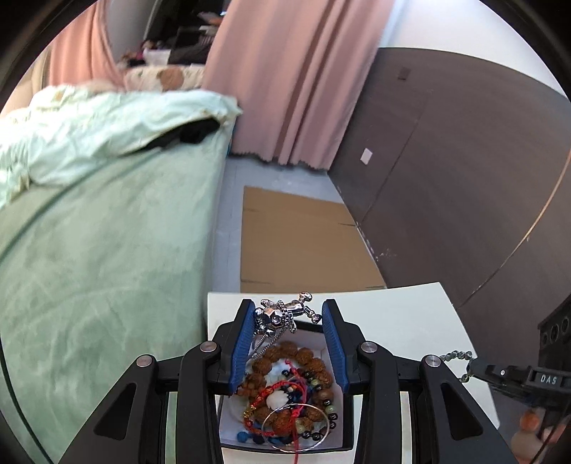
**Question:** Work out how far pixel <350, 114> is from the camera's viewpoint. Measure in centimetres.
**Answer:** 130.7 cm

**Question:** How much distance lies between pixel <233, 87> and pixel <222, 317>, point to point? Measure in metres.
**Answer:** 1.454 m

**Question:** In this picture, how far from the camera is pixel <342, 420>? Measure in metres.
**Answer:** 0.136 m

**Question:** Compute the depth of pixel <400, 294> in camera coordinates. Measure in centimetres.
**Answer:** 32.7 cm

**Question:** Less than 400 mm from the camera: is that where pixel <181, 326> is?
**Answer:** yes

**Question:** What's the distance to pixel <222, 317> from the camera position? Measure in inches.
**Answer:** 8.7 in

